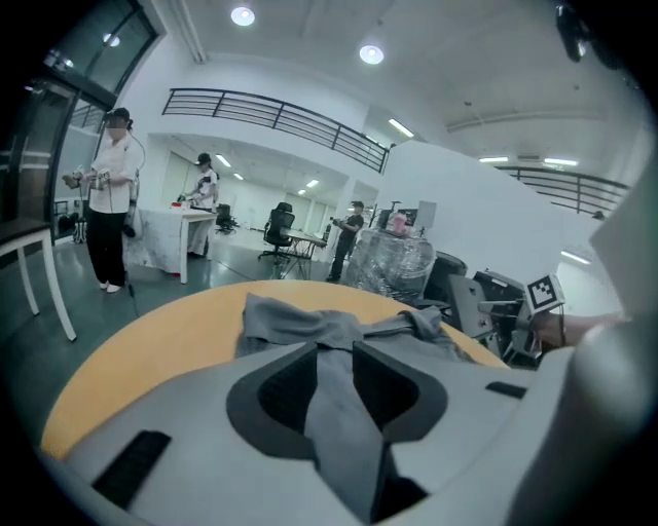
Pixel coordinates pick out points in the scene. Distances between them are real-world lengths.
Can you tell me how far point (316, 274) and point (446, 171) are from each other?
309.3cm

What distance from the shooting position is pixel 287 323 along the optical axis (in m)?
0.310

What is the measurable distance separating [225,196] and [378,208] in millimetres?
6526

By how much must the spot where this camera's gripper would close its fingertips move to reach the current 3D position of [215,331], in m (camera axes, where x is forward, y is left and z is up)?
(0.119, 0.218, -0.068)

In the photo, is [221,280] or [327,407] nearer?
[327,407]

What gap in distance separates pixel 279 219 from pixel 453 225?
320.1 cm

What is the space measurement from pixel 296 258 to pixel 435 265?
301.6cm

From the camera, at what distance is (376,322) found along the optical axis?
0.440m

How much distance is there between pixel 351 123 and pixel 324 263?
3928 millimetres

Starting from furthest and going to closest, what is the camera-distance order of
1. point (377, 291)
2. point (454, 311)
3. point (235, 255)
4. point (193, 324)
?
point (235, 255), point (377, 291), point (454, 311), point (193, 324)

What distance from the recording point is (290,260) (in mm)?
3411

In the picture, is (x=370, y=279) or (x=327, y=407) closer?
(x=327, y=407)

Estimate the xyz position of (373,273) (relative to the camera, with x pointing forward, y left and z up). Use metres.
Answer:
(1.196, -0.330, -0.075)

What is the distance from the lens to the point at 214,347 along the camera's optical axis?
19.8 cm

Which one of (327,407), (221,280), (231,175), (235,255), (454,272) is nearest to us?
(327,407)

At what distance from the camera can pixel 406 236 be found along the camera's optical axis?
1079 millimetres

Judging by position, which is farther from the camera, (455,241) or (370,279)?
(455,241)

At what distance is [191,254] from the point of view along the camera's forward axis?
7.075 feet

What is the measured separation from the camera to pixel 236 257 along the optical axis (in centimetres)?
270.0

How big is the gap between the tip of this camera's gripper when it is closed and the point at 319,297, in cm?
38.7

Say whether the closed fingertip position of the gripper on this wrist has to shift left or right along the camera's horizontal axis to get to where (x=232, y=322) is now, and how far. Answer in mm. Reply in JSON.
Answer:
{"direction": "left", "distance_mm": 205}

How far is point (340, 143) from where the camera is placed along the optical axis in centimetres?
344.7

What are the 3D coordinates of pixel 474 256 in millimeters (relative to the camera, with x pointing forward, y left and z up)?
(1674, -1943, 109)

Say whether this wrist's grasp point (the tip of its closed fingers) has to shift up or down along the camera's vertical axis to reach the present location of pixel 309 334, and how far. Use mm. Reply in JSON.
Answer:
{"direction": "down", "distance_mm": 95}

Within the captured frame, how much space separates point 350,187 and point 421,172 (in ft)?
5.714

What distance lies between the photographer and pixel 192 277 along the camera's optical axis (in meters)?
1.539

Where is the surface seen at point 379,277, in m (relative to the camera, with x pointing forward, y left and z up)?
(1.153, -0.368, -0.104)
